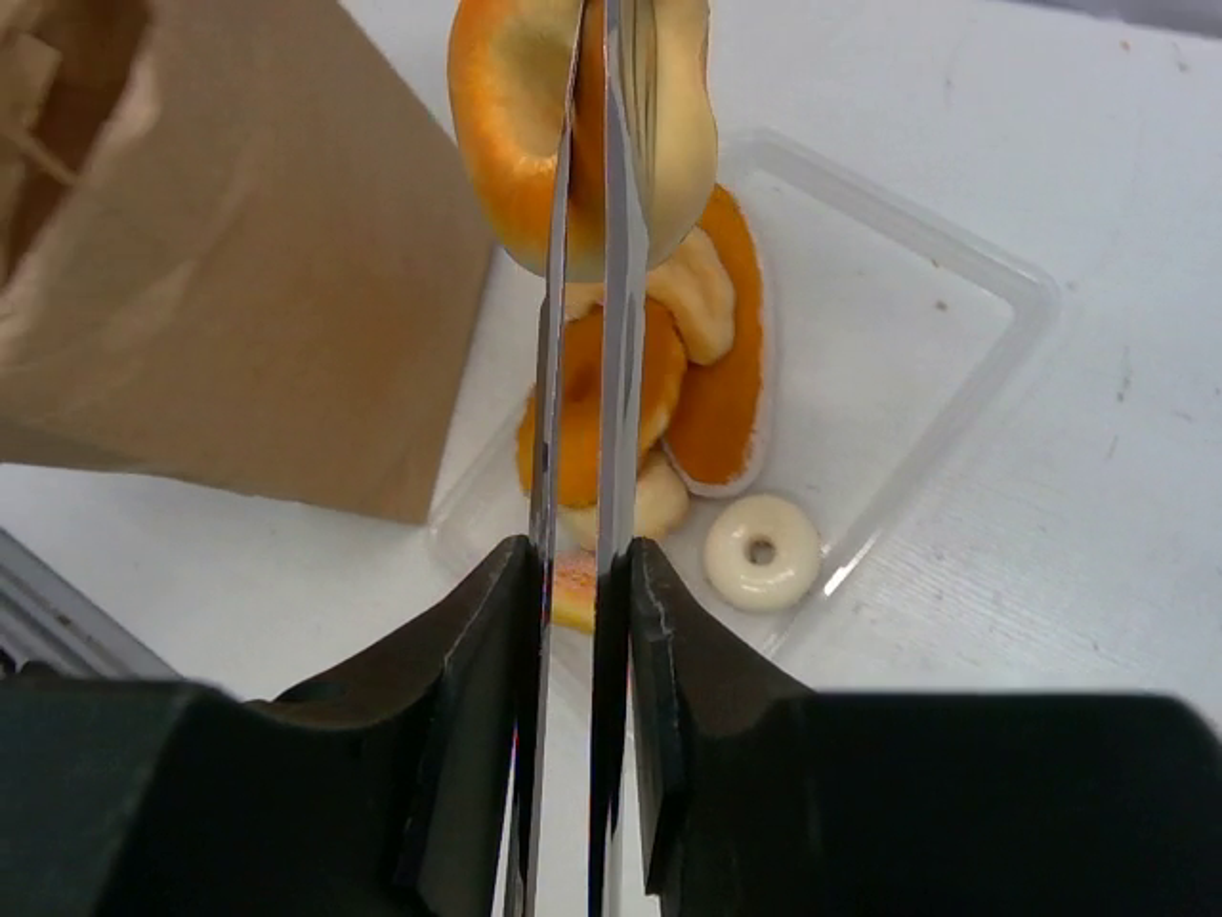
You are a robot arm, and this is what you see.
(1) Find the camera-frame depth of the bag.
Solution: It's about 34.4 centimeters away.
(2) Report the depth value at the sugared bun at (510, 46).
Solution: That's 19.2 centimeters.
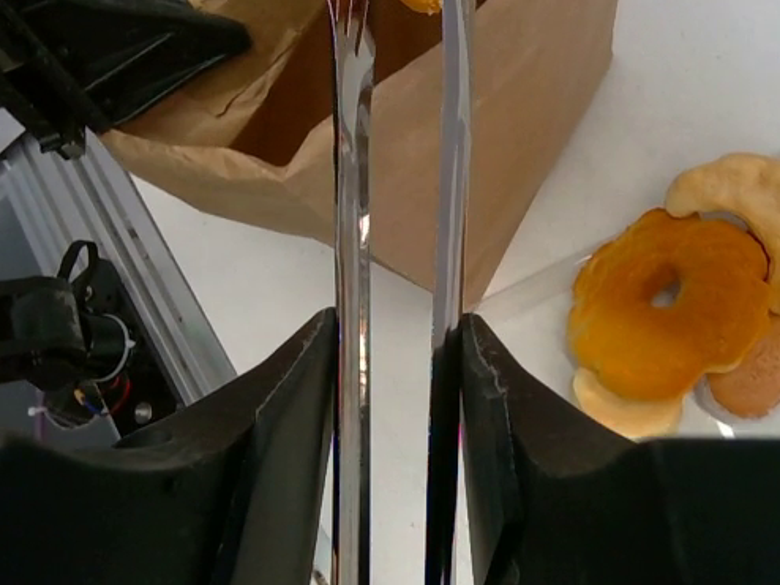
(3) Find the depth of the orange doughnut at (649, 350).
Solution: It's about 38.7 centimeters away.
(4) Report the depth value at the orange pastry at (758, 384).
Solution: That's 40.1 centimeters.
